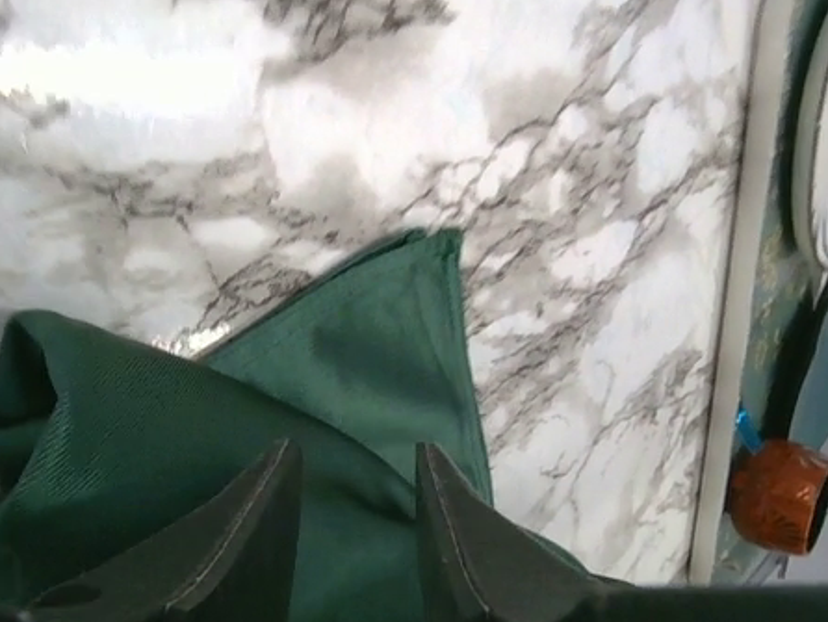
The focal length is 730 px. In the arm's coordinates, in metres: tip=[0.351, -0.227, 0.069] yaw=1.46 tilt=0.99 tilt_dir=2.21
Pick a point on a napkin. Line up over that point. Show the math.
Napkin: at (327, 375)
Going straight down, the gripper lands at: (237, 414)
Error right in the image ≈ 0.035 m
Error up in the image ≈ 0.001 m
Image right, in the arm's axes = (cos(yaw), sin(yaw)) = (cos(1.46), sin(1.46)) = (0.111, 0.994)
Image up, in the arm's axes = (-sin(yaw), cos(yaw)) = (-0.994, 0.111)
Move = error right × image right + error up × image up = 0.035 × (0.111, 0.994) + 0.001 × (-0.994, 0.111) = (0.003, 0.035) m
Goal = tip + move = (0.351, -0.227) + (0.003, 0.035) = (0.354, -0.192) m
Distance to move = √(0.003² + 0.035²) = 0.035 m
Lined up already (within 0.02 m)? 0.035 ≥ 0.02, so no
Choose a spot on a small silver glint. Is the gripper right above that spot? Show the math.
Small silver glint: at (184, 342)
Going straight down, the gripper lands at: (237, 414)
Error right in the image ≈ -0.006 m
Error up in the image ≈ 0.017 m
Image right, in the arm's axes = (cos(yaw), sin(yaw)) = (cos(1.46), sin(1.46)) = (0.111, 0.994)
Image up, in the arm's axes = (-sin(yaw), cos(yaw)) = (-0.994, 0.111)
Move = error right × image right + error up × image up = -0.006 × (0.111, 0.994) + 0.017 × (-0.994, 0.111) = (-0.018, -0.004) m
Goal = tip + move = (0.351, -0.227) + (-0.018, -0.004) = (0.333, -0.231) m
Distance to move = √((-0.018)² + (-0.004)²) = 0.018 m
Lined up (within 0.02 m)? 0.018 < 0.02, so yes
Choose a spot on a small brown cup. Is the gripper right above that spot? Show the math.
Small brown cup: at (782, 496)
Going straight down, the gripper lands at: (237, 414)
Error right in the image ≈ 0.417 m
Error up in the image ≈ -0.160 m
Image right, in the arm's axes = (cos(yaw), sin(yaw)) = (cos(1.46), sin(1.46)) = (0.111, 0.994)
Image up, in the arm's axes = (-sin(yaw), cos(yaw)) = (-0.994, 0.111)
Move = error right × image right + error up × image up = 0.417 × (0.111, 0.994) + (-0.160) × (-0.994, 0.111) = (0.205, 0.397) m
Goal = tip + move = (0.351, -0.227) + (0.205, 0.397) = (0.556, 0.170) m
Distance to move = √(0.205² + 0.397²) = 0.447 m
Lined up (within 0.02 m)? 0.447 ≥ 0.02, so no
